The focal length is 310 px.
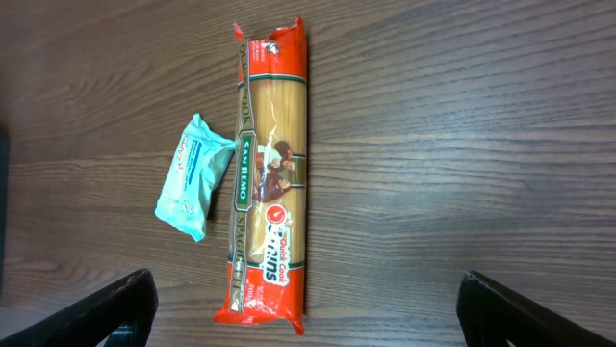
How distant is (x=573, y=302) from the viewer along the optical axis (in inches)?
9.19

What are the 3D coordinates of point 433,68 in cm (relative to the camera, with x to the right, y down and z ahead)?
(11.7, -9.4, 28.3)

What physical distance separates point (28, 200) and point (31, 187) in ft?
0.078

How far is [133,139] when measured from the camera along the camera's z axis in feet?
1.421

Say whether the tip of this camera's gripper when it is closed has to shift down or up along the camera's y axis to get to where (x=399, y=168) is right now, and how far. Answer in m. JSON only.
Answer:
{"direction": "up", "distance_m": 0.038}

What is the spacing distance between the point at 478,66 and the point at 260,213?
0.235m

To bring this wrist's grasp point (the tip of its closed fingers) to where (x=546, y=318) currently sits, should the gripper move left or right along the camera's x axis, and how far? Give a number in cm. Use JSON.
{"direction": "right", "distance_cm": 5.0}

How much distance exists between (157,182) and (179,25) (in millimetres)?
210

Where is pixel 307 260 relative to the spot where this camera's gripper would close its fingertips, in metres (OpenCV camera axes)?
(0.003, 0.056, 0.225)

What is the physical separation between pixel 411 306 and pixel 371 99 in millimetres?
195

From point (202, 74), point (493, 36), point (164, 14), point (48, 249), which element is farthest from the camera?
point (48, 249)

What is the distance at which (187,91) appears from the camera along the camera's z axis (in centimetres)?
39.9

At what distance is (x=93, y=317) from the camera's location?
68 millimetres

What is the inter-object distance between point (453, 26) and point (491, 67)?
51 millimetres

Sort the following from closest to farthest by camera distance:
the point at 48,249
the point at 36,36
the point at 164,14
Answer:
the point at 164,14 → the point at 48,249 → the point at 36,36

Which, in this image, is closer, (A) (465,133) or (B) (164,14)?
(A) (465,133)

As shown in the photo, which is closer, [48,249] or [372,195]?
[372,195]

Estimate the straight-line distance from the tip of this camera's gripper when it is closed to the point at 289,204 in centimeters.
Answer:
20.3

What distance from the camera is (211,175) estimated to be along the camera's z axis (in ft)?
1.129

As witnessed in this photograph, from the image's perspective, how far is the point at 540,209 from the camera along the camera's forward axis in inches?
9.64

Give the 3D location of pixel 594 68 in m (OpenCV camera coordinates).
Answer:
(0.221, -0.079, 0.237)

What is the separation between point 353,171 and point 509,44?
6.69 inches

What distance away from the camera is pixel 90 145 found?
469mm

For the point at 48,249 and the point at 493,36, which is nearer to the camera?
the point at 493,36

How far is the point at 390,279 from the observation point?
0.941 ft

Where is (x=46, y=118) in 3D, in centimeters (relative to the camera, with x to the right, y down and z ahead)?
(-43.4, -9.0, 51.9)

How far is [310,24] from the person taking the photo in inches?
13.18
